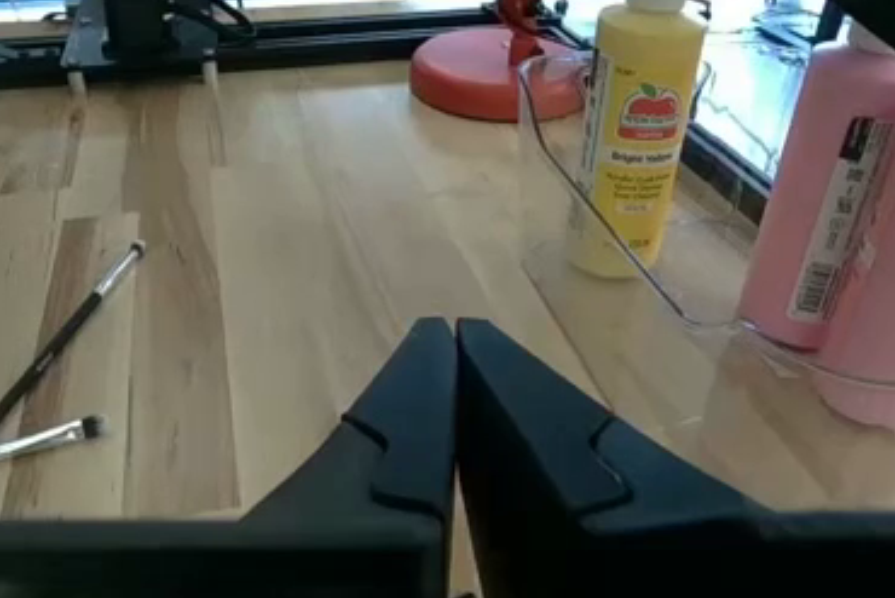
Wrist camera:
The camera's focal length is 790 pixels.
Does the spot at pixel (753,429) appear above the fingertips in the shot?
No.
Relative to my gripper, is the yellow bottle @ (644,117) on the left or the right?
Going by the photo, right.
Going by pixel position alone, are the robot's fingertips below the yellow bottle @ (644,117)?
Yes.
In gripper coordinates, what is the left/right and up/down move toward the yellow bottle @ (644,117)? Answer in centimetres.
The gripper should go 11.0 cm right and 3.2 cm down.
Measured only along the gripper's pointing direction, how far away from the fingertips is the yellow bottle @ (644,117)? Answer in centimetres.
Something like 26.6 cm.
